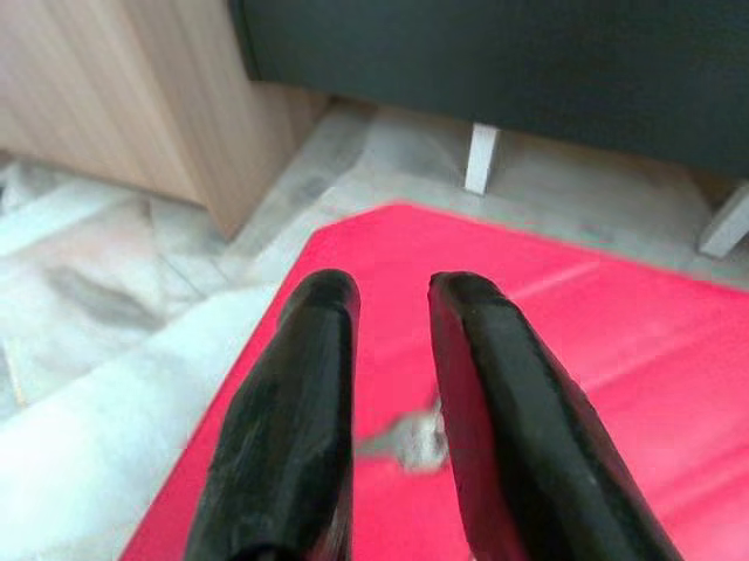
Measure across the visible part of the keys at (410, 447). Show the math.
True size ≈ 2.2 cm
Edges: (394, 420), (426, 472)
Apparent size = √((426 − 394)² + (472 − 420)²) = 61 px
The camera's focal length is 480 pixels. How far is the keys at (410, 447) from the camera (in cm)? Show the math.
Distance from the camera = focal length × true size / apparent size = 480 × 2.2 / 61 = 17.3 cm
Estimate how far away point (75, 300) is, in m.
0.77
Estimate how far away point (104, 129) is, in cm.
69.8
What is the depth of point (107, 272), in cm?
79.8
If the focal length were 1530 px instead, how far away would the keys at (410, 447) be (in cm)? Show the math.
Distance from the camera = focal length × true size / apparent size = 1530 × 2.2 / 61 = 55.2 cm
